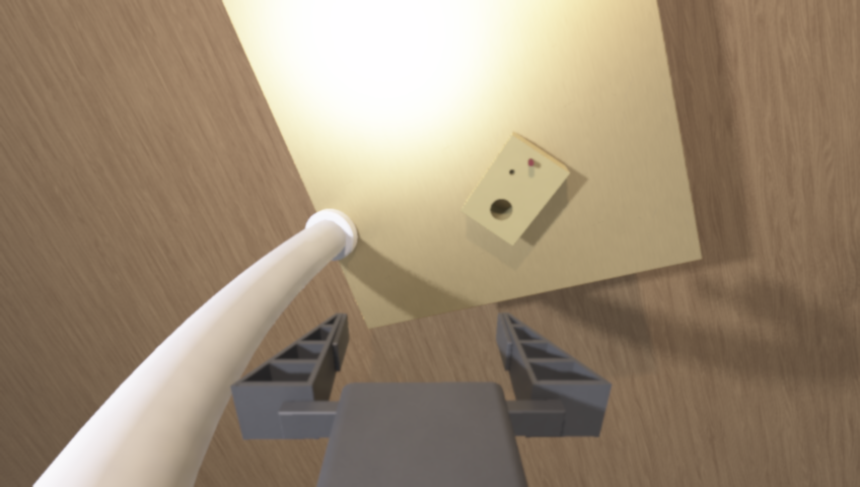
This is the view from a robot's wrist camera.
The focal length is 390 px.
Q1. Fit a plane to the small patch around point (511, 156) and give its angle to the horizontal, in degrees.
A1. 0

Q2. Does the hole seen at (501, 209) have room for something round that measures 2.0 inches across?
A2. No.

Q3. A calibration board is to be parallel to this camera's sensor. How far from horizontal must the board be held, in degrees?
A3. 24

